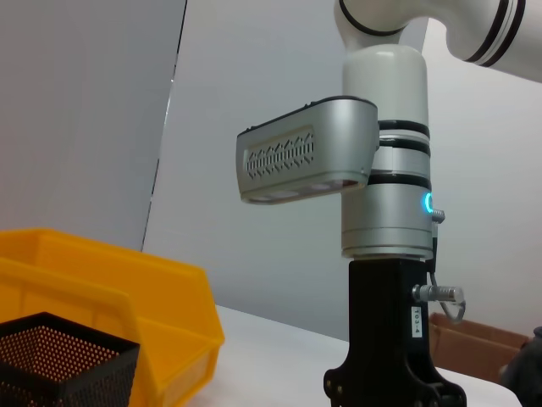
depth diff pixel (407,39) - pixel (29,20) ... 31.4 cm
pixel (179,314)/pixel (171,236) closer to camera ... Pixel (179,314)
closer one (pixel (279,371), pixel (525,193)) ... Pixel (279,371)
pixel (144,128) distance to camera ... 81.1 cm
